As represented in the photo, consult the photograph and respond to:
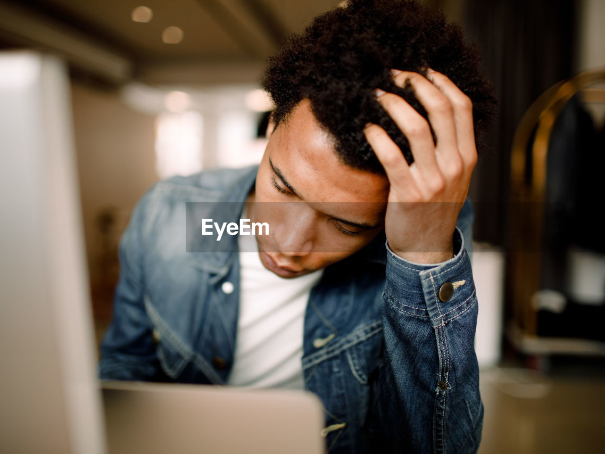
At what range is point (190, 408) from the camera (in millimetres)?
372

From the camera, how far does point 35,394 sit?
226 millimetres

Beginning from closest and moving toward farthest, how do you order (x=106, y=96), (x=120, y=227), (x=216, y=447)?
(x=216, y=447)
(x=120, y=227)
(x=106, y=96)

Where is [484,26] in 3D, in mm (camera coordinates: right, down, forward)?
(812, -897, 1698)

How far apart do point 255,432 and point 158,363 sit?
42 centimetres

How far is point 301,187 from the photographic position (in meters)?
0.43

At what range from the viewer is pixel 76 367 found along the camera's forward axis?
0.22 meters

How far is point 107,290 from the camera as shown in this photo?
0.81m

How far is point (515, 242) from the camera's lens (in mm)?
1913

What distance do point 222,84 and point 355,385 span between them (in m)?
1.87

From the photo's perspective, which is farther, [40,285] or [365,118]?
[365,118]

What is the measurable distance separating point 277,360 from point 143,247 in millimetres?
303

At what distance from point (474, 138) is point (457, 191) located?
59mm

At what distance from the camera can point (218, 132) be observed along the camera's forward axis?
4.31 meters

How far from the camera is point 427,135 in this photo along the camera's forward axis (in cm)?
35

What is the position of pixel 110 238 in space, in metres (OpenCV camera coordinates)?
(-0.38, 0.02, 0.73)

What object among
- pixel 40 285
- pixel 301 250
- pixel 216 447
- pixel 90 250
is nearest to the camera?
pixel 40 285

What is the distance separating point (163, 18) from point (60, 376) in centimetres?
69

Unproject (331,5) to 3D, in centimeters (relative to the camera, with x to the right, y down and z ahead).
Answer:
(4, -28, 47)

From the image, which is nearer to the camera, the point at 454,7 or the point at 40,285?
the point at 40,285

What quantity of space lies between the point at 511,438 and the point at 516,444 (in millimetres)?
13

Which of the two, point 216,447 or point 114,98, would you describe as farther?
point 114,98

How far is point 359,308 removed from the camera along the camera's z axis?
1.94 ft
